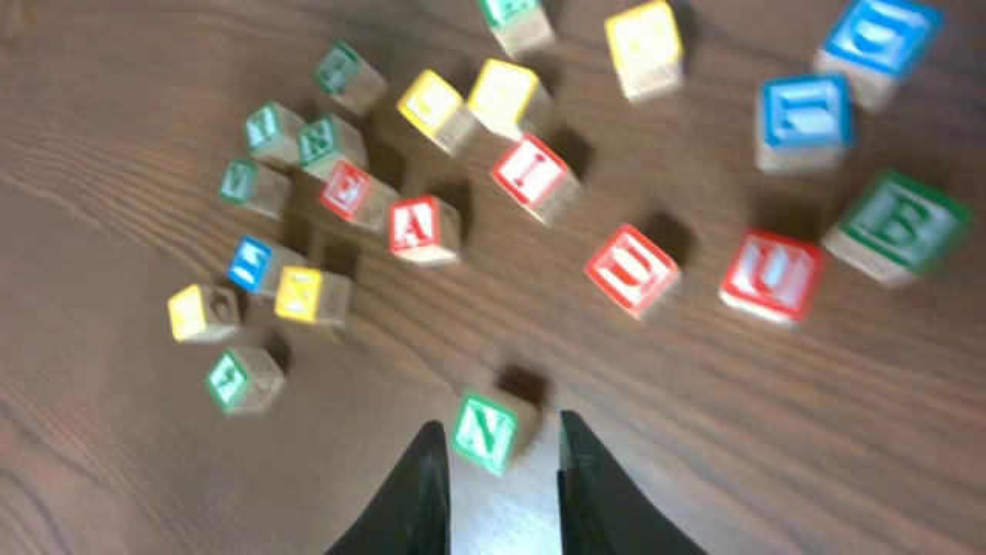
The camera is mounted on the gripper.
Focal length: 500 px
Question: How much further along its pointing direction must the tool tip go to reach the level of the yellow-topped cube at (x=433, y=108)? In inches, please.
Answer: 8.8 in

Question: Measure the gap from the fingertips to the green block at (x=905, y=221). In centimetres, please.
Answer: 19.2 cm

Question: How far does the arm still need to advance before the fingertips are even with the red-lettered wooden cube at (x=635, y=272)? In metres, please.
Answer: 0.134 m

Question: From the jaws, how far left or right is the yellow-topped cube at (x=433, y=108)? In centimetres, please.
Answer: left 3.2 cm

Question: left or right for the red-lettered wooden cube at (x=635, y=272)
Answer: right

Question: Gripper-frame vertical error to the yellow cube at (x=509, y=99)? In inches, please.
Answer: up 1.8 in

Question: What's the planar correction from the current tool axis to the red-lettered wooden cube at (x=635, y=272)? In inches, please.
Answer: right 2.6 in; down 0.8 in

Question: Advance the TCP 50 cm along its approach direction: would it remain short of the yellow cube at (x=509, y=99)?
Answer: no

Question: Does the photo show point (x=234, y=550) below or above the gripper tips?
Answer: below

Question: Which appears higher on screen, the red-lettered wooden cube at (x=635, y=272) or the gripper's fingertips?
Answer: the red-lettered wooden cube at (x=635, y=272)

